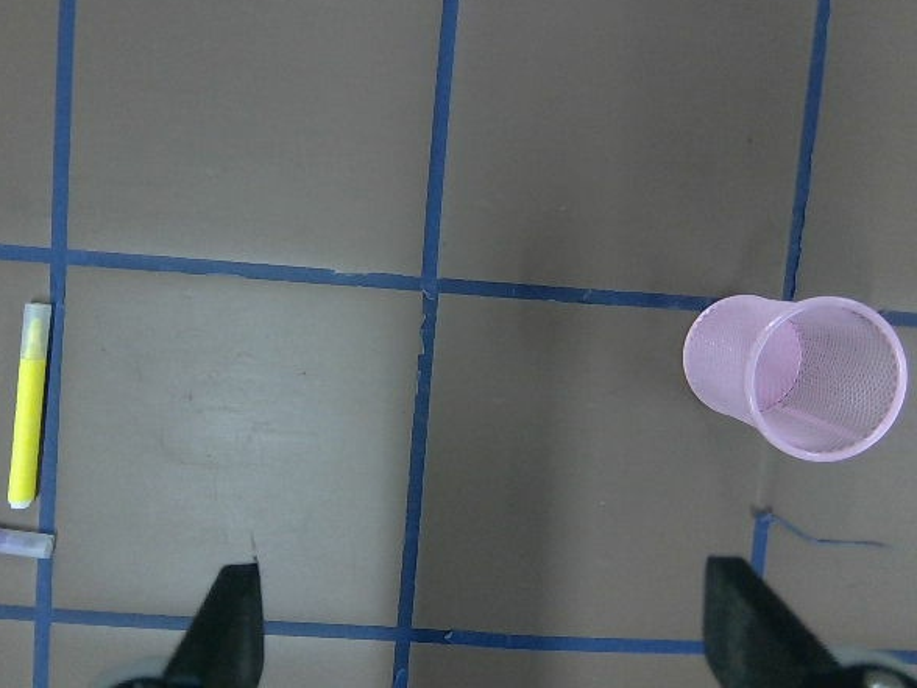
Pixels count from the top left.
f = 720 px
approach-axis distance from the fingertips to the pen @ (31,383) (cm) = 30.3
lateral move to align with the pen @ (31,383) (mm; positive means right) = -263
